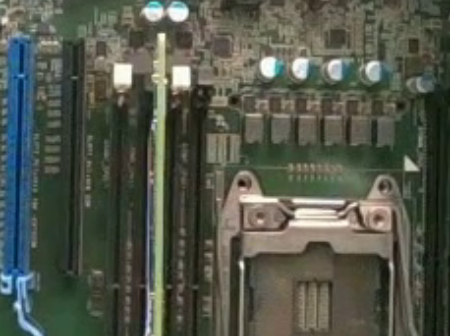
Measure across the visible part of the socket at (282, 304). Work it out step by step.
True span ≈ 7.5 cm
Opposite edges: (215, 304), (405, 304)
Apparent span = 405 − 215 = 190 px
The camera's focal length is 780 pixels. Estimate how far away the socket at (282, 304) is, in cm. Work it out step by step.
Depth = focal length × true span / apparent span = 780 × 7.5 / 190 = 30.8 cm
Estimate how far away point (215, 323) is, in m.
0.299
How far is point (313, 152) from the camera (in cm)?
30.4
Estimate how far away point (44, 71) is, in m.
0.302
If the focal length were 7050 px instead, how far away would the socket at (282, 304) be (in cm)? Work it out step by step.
Depth = focal length × true span / apparent span = 7050 × 7.5 / 190 = 278.3 cm
